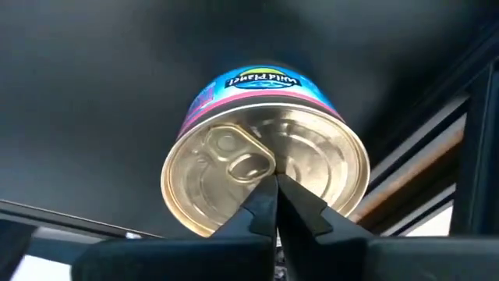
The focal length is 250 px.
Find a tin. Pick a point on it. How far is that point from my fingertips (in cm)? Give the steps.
Where the fingertips would meet: pixel (277, 183), depth ≈ 10.9 cm
Tin: pixel (263, 128), depth ≈ 9.7 cm
Ahead = object depth - fingertip depth = 9.7 - 10.9 = -1.2 cm
Right of the fingertips ≈ -0.6 cm
Down from the fingertips ≈ -2.3 cm
Distance = sqrt(ahead^2 + right^2 + down^2) = sqrt((-1.2)^2 + (-0.6)^2 + (-2.3)^2) = 2.7 cm
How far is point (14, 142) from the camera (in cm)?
14.4
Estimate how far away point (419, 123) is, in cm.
13.3
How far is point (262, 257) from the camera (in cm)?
3.4
